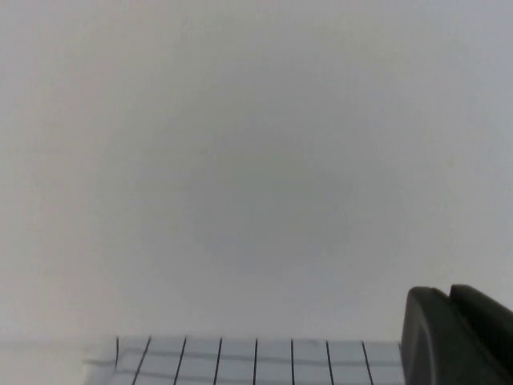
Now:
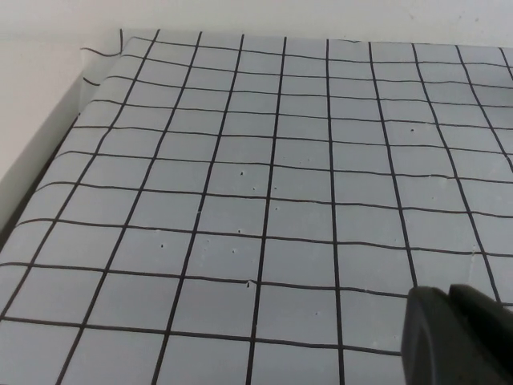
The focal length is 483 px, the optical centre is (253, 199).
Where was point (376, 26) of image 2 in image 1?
[330, 328]
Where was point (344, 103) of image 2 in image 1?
out of view
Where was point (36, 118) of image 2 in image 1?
out of view
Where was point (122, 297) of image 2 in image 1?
out of view
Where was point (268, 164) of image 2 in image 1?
out of view
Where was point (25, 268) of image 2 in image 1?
out of view
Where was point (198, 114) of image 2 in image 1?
out of view
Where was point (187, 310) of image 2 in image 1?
out of view
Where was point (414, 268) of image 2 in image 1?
out of view
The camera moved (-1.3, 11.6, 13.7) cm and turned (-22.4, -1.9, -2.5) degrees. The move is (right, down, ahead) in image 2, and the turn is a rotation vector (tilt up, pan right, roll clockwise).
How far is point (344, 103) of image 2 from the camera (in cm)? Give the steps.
Match in image 1: out of view, so can't triangulate
Estimated depth ≈ 48.4 cm
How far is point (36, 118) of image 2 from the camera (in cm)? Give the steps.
Match in image 1: out of view, so can't triangulate
Estimated depth ≈ 46.2 cm
